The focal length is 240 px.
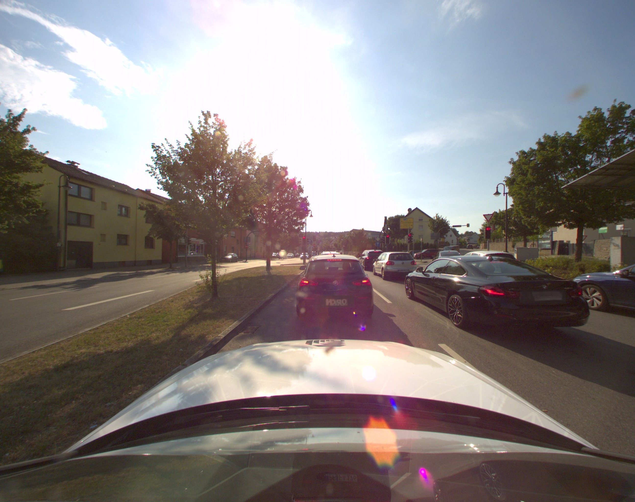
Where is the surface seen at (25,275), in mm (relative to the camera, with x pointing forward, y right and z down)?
(14822, -18466, 1623)

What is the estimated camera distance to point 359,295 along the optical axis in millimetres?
4921

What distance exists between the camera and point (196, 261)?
35988 mm

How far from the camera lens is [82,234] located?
18.9m

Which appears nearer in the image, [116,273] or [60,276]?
[60,276]

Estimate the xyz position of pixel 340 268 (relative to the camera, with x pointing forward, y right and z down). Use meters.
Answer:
(5.25, 0.40, 0.40)

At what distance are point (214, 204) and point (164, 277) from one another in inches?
456

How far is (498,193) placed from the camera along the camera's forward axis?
1932cm

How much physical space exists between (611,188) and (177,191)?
55.7 ft

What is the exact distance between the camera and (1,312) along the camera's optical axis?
6205 millimetres

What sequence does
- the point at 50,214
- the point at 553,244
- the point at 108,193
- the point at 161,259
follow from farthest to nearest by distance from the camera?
1. the point at 553,244
2. the point at 161,259
3. the point at 108,193
4. the point at 50,214

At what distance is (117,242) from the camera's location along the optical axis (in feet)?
73.2

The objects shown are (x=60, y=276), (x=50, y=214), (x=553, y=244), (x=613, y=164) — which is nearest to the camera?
(x=613, y=164)

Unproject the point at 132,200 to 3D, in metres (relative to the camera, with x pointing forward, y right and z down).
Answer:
(23.80, -18.97, -4.85)

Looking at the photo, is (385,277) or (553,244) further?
(553,244)

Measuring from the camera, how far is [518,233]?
79.4 feet

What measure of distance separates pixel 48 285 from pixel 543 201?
84.1 feet

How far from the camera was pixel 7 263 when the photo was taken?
48.4 ft

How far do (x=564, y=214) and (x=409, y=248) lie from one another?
42.5 meters

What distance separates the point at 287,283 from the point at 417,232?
64.9m

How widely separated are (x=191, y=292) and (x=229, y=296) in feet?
6.49

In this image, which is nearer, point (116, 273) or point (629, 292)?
point (629, 292)

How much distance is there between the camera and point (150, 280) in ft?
44.4
